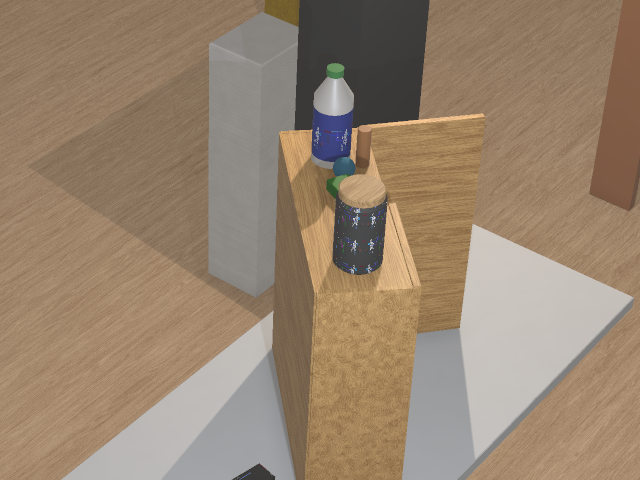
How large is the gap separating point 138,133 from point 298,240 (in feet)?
8.99

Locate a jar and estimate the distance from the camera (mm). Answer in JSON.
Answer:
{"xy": [359, 224], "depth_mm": 2586}

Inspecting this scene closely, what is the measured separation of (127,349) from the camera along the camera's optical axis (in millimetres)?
4572

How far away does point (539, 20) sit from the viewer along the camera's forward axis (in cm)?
615.7

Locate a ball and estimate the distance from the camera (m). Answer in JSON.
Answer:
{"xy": [343, 166], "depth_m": 2.840}

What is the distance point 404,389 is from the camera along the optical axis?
9.095 ft

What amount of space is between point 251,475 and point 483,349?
612 millimetres

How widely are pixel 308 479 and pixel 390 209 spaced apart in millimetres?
495

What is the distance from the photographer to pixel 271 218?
4.66 metres

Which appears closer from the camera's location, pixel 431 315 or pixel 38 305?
pixel 431 315

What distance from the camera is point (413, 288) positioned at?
103.90 inches

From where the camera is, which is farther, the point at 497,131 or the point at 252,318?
the point at 497,131

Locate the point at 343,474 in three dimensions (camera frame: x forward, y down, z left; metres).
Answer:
(2.868, 0.411, -0.041)

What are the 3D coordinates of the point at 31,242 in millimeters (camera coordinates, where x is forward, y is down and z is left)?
(4942, 8, 871)

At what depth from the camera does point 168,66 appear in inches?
227.64

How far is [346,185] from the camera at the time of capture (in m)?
2.60

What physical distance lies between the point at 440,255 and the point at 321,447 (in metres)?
0.57

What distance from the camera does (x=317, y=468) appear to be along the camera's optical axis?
2850mm

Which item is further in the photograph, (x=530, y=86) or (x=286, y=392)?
(x=530, y=86)
